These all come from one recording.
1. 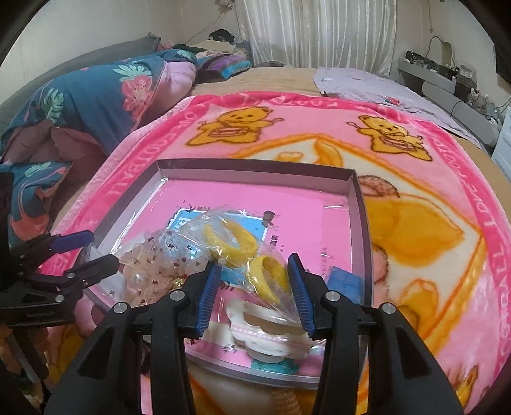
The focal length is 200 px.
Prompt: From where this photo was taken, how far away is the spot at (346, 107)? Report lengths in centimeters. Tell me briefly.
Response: Roughly 45.0 centimeters.

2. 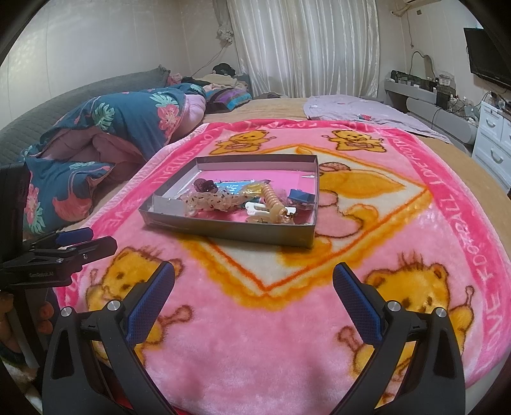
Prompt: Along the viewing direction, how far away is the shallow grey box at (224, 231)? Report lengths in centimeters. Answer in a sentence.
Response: It's 26.8 centimeters away.

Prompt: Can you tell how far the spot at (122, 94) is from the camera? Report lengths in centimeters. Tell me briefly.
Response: About 49.3 centimeters.

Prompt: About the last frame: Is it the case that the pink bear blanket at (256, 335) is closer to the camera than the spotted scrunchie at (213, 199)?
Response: Yes

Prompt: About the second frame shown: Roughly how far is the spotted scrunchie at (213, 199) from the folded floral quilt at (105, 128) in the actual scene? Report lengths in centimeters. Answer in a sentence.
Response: It comes to 48.6 centimeters.

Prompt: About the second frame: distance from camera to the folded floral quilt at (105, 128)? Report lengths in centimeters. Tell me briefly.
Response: Somewhere near 45.1 centimeters.

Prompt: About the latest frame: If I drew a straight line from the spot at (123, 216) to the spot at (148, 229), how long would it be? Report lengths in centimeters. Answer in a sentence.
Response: The distance is about 11.7 centimeters.

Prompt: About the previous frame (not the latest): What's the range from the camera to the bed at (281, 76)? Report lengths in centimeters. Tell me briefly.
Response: Roughly 90.4 centimeters from the viewpoint.

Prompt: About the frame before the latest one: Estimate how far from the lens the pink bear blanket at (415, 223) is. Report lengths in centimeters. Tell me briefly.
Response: 19.1 centimeters from the camera.

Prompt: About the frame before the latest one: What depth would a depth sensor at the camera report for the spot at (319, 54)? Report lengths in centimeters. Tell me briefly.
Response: 174.2 centimeters, roughly.

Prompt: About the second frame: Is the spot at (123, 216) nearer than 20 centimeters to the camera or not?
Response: No

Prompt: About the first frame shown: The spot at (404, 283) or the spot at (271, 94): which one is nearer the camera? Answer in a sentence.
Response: Pretty sure it's the spot at (404, 283).

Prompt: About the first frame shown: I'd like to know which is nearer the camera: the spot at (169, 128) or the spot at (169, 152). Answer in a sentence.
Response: Pretty sure it's the spot at (169, 152).

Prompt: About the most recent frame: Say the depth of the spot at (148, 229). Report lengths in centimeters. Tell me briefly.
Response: Roughly 32.7 centimeters.

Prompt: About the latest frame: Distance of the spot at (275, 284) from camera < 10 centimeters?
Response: No

